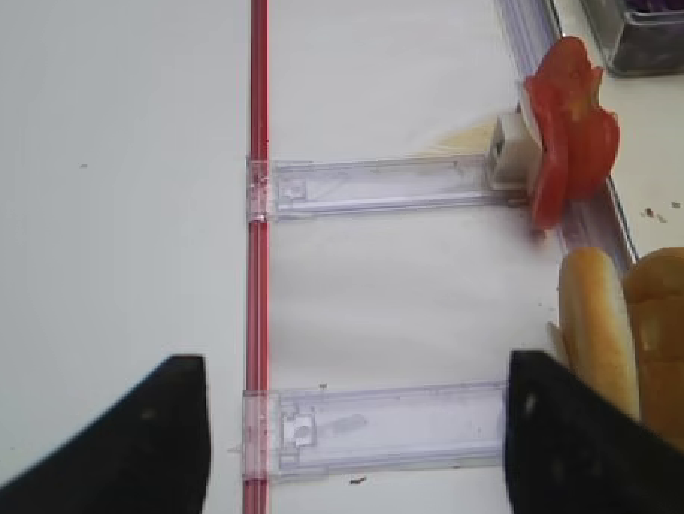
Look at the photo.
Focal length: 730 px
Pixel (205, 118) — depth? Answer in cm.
43.3 centimeters
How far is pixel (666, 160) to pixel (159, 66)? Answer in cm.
30.6 centimeters
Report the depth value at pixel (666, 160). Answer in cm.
40.5 centimeters
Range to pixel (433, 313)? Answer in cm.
36.3 centimeters
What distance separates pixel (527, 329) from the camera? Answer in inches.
14.0 inches
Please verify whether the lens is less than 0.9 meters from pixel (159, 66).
yes
